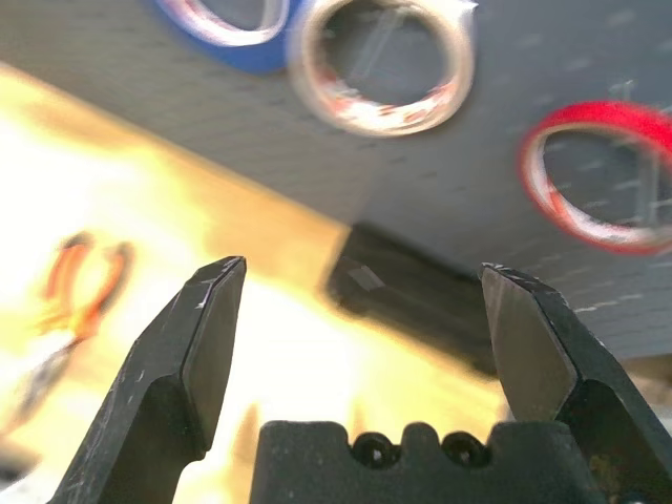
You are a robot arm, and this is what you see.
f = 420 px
Of point (x=658, y=277) and point (x=117, y=249), the one farther from the camera is point (x=117, y=249).
In the depth comparison of point (x=30, y=223) and point (x=558, y=100), the closer one is point (x=558, y=100).
The pliers at (x=97, y=305) has a depth from the camera of 36.6 centimeters.
The real-world distance between point (x=343, y=376) and the pliers at (x=97, y=305) is approximately 23.0 centimeters.
Point (x=356, y=421) sits 37.8 centimeters from the camera.
